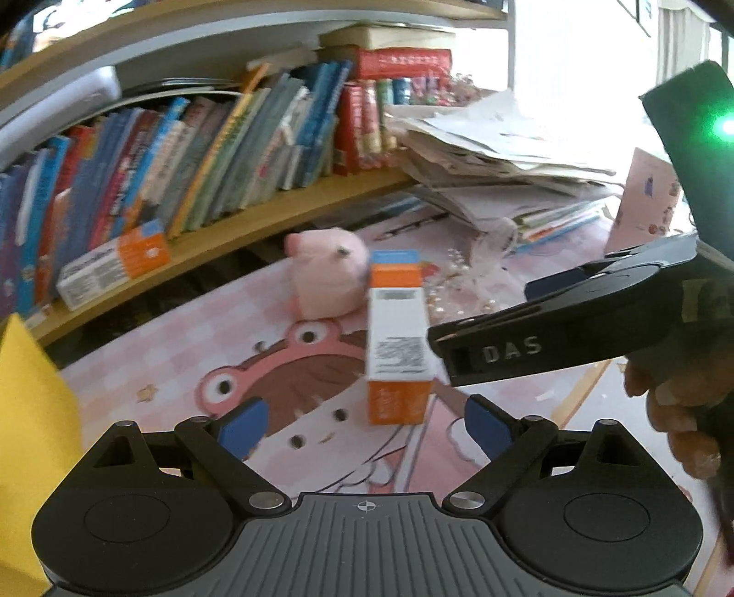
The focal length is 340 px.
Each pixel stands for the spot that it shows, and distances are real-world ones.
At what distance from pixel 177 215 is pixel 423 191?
13.50 inches

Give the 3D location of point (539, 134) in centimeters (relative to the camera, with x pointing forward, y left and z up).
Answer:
(45.2, -27.9, 29.7)

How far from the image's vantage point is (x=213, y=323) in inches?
12.72

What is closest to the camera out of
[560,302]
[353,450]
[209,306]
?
[560,302]

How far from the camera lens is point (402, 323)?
0.235 metres

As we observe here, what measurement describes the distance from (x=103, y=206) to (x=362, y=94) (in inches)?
15.51

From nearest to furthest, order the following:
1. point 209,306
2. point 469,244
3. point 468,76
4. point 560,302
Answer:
1. point 560,302
2. point 209,306
3. point 469,244
4. point 468,76

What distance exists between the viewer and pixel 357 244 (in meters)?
0.289

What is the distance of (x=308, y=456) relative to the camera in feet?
0.718

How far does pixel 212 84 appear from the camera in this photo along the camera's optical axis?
13.06 inches

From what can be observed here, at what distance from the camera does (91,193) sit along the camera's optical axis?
286 millimetres

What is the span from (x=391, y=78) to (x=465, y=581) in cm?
61.2

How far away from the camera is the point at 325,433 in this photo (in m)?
0.232

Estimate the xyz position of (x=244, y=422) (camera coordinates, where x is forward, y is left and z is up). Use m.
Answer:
(0.112, 0.044, -0.037)

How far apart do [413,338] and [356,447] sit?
8.4cm

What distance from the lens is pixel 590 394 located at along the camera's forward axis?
23.6 centimetres

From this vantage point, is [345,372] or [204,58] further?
[204,58]

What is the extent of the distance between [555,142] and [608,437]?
0.523m

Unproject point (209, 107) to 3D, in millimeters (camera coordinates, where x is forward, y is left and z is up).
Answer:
(337, 199, 262)

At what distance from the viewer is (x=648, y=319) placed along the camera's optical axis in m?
0.077

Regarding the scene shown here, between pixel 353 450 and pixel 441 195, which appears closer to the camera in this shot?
pixel 353 450

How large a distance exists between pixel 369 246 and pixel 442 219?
12.3 cm

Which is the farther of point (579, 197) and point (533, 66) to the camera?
point (533, 66)
